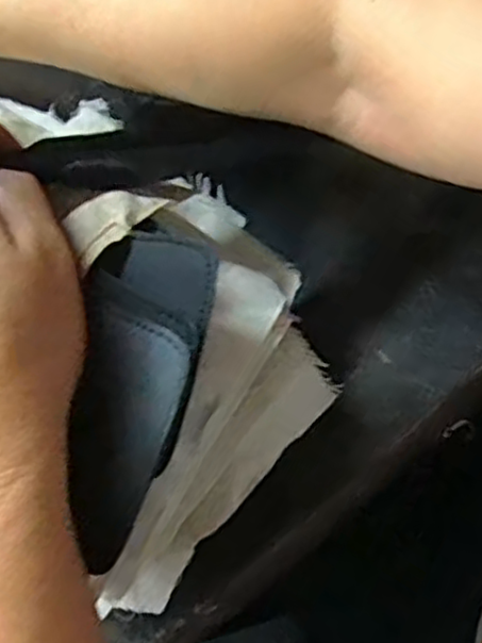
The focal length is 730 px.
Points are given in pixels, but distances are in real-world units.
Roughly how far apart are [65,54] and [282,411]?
185mm

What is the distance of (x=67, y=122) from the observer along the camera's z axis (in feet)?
1.245

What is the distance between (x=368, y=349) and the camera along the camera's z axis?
0.351 m

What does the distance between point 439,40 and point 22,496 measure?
18.7cm

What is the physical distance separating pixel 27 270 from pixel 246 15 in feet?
0.389

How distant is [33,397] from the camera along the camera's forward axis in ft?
0.754

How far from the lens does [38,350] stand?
0.762ft

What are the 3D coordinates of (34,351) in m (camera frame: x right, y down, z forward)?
(-0.061, 0.008, 0.231)

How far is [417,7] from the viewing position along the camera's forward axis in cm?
22.6

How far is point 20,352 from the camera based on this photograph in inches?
8.97

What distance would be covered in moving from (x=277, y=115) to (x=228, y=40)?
0.136 feet

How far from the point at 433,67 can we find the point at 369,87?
3.5cm

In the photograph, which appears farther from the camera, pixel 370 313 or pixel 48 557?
pixel 370 313

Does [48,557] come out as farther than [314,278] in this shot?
No

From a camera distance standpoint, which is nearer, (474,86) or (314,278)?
(474,86)

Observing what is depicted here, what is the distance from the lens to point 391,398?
1.121 feet

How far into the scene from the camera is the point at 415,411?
0.337 m

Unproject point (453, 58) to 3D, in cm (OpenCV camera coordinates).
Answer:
(6.8, -8.4, 21.7)

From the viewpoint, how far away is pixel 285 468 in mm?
332

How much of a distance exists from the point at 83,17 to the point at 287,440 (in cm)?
19.8

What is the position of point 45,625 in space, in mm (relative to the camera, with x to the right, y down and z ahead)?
(-51, 80, 217)
